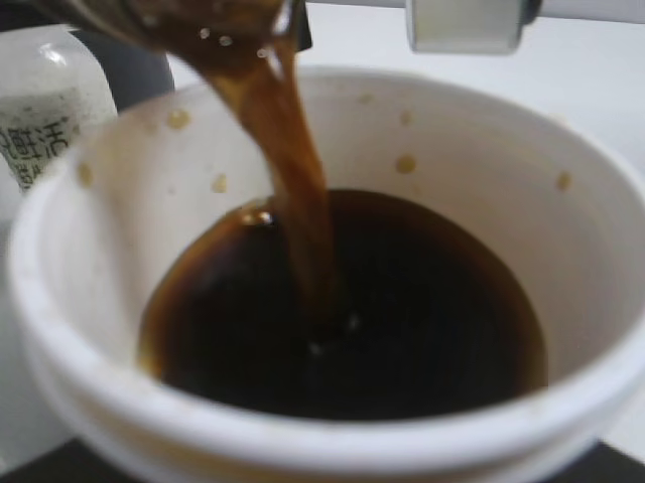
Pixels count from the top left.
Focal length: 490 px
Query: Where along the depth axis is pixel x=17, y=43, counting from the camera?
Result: 21.2 cm
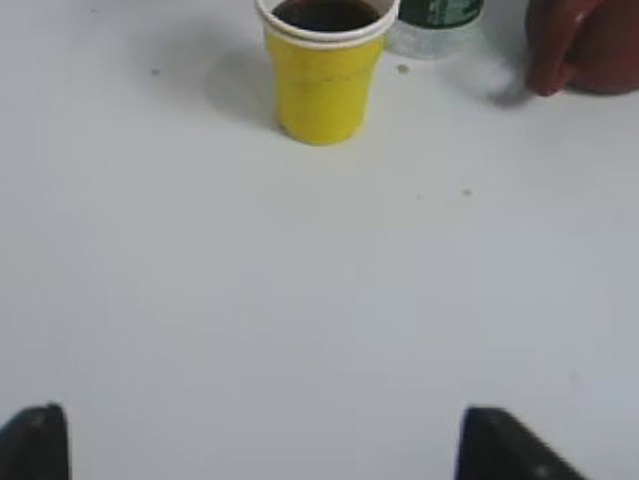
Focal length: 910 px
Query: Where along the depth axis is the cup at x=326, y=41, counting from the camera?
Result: 43.4 cm
